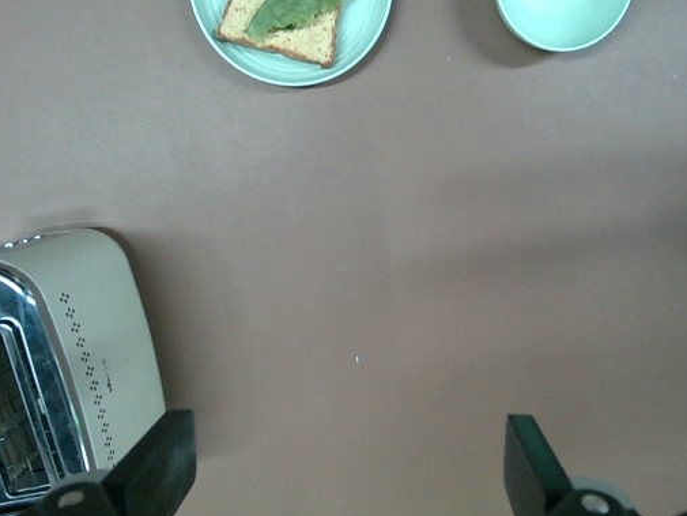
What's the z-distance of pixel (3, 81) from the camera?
55.8 cm
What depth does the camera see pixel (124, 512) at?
12.0 cm
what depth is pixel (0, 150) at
57.3 cm
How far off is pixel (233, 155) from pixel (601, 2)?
40.6 cm
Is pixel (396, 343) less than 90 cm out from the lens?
yes
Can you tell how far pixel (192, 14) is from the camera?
53.9 cm
